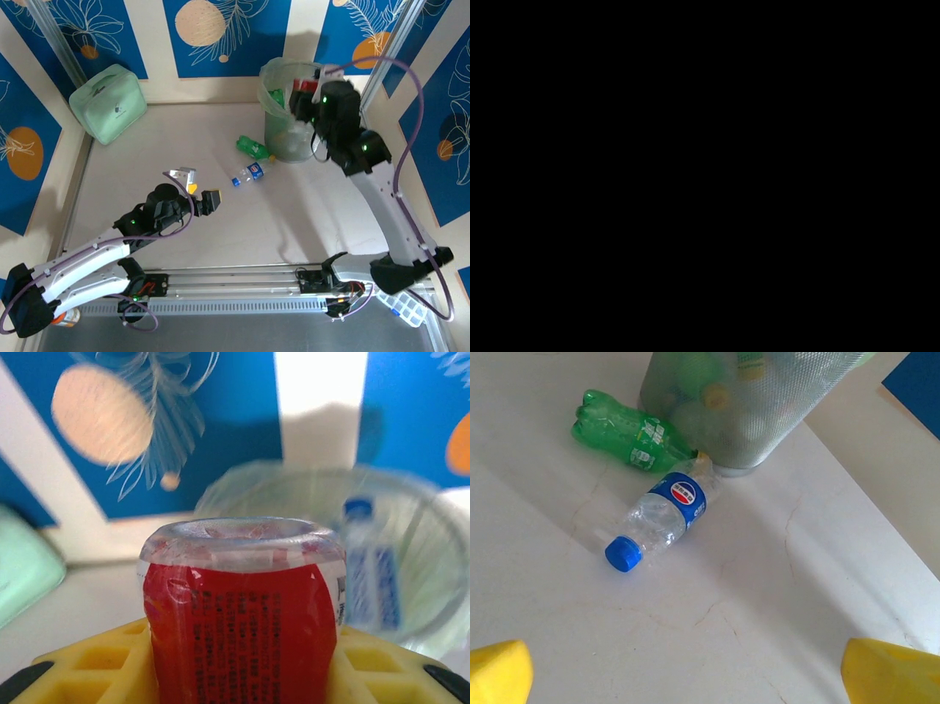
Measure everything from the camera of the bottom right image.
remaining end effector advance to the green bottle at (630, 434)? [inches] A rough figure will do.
12
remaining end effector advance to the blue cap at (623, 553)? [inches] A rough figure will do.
7
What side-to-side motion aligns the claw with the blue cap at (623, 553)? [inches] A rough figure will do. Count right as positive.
-2
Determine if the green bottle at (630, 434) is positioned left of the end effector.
Yep
